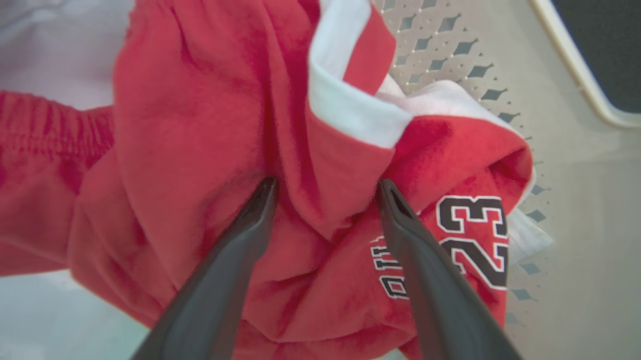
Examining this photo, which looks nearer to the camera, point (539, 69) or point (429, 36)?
point (539, 69)

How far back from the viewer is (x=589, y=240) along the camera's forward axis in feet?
0.31

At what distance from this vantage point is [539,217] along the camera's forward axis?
0.11 m

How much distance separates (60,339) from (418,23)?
221mm

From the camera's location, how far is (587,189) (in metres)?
0.10

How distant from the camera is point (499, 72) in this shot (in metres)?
0.10

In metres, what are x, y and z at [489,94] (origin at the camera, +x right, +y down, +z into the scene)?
(0.078, -0.045, 0.110)

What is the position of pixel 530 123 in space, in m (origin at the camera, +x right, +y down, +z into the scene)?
(0.092, -0.030, 0.104)

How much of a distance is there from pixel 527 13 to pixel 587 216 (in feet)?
0.28

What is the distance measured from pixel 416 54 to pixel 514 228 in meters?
0.10

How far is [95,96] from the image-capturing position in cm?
10.5

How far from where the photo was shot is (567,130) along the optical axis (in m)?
0.10

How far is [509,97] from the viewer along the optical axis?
0.346 feet

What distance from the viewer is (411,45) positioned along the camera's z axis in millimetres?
121

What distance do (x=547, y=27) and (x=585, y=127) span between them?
0.137 ft

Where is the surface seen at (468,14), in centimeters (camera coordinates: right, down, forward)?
(6.1, -7.3, 9.7)

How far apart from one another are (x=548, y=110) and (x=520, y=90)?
0.01m

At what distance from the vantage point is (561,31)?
82 mm
